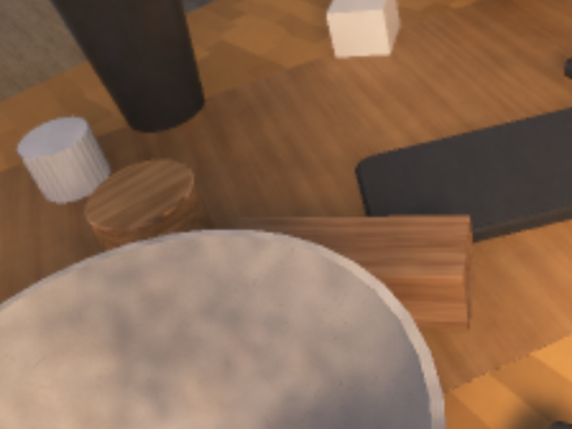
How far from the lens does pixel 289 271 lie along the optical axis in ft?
0.70

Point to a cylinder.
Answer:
(146,205)

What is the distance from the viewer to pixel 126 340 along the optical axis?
0.23m

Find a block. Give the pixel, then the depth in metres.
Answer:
(399,259), 0.244 metres

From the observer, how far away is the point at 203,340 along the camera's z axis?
0.772 feet

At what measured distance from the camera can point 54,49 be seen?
2.51 meters

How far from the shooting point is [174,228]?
28.6cm

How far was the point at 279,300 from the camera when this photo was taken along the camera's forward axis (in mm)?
221

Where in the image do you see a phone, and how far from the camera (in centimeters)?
(540, 169), 29.1 centimeters
